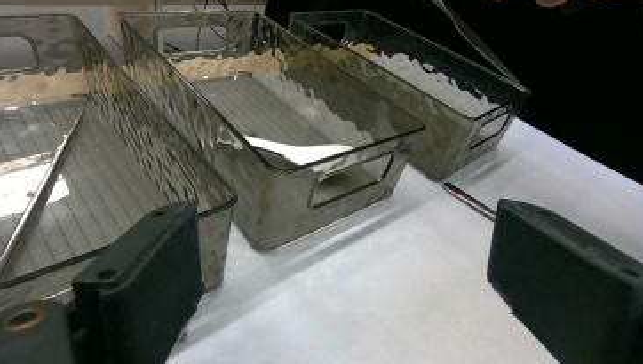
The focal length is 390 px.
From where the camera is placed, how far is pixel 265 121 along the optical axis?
410mm

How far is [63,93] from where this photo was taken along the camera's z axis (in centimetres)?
35.4

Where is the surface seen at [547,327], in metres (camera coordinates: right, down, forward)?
(0.047, 0.030, 0.079)

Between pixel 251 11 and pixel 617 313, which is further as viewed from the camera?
pixel 251 11

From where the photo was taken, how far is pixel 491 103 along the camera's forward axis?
18.60 inches

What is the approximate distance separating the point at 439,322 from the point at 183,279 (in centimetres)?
22.2

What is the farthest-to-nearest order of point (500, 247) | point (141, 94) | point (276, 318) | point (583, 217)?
point (583, 217) → point (141, 94) → point (276, 318) → point (500, 247)

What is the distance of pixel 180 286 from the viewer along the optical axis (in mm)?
84

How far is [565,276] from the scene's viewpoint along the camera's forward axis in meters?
0.07

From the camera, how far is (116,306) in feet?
0.20

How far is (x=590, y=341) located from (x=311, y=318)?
0.19m

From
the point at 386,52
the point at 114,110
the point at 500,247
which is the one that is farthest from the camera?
the point at 386,52

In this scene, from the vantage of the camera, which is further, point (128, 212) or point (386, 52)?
point (386, 52)

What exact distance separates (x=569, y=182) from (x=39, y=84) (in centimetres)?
56.6

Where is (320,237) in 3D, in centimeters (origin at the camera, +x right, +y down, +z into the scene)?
(-0.1, 4.3, 30.1)

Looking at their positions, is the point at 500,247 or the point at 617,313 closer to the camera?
the point at 617,313

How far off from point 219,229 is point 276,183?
0.04 metres

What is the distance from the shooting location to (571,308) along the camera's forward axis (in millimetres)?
73

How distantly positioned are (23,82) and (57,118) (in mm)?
40

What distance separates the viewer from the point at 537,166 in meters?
0.47

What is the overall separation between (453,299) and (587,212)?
24.2 centimetres

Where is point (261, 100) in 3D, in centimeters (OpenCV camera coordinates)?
(-6.8, -9.3, 44.3)

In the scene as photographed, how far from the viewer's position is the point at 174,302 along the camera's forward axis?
82mm
